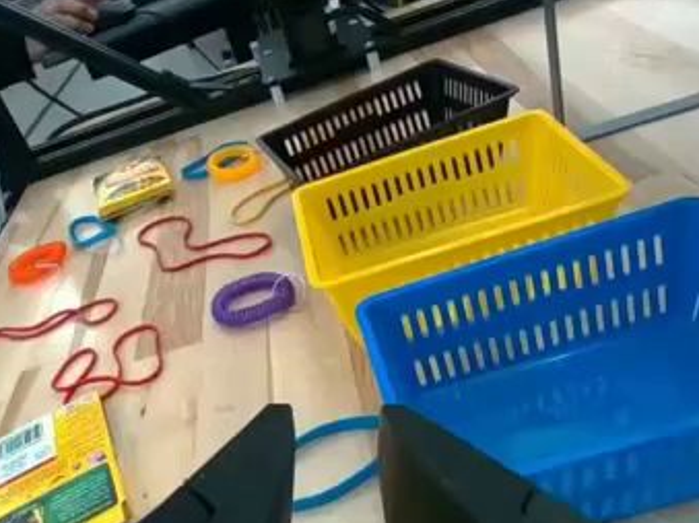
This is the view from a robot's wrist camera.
Prompt: Tapping the yellow basket at x=500, y=188 on its left edge sends it which way, away from the centre or toward the centre of the image?
Response: Away from the centre.

Prompt: Poking the blue basket at x=636, y=355 so it moves toward the image's vertical centre line: right or left side?
Response: Right.

